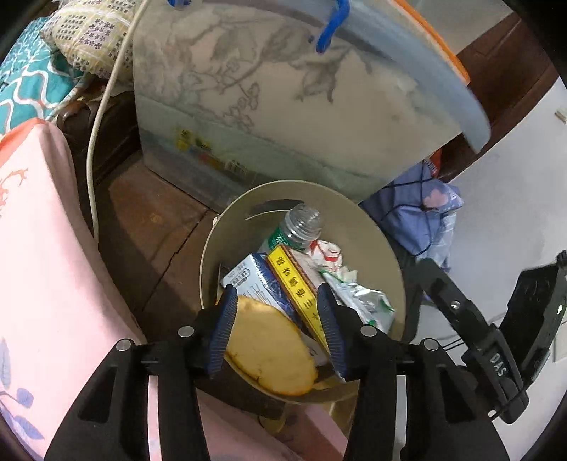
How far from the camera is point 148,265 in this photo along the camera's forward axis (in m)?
0.320

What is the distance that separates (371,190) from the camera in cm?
24.9

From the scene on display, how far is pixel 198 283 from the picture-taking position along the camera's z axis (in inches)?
13.58

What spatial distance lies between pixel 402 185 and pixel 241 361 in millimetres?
465

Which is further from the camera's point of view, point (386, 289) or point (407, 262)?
point (407, 262)

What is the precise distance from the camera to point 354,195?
257 millimetres

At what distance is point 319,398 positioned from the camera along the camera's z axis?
132 mm

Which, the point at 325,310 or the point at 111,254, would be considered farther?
the point at 111,254

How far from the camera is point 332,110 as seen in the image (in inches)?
6.51

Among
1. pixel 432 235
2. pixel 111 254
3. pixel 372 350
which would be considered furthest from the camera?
pixel 432 235

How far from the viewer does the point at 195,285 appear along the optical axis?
34.2cm

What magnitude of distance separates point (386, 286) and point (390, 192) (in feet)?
0.938

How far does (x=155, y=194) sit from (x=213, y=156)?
188mm

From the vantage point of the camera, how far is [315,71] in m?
0.140

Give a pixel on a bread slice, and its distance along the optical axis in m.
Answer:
(269,351), 0.151 m

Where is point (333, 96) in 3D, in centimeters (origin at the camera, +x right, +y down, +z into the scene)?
(4.7, -12.2, 15.4)

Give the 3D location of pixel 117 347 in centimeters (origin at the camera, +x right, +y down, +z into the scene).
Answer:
(-6.6, 4.5, 6.2)

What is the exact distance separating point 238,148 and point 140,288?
0.265 m

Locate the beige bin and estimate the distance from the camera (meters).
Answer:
(386,248), 0.238 meters
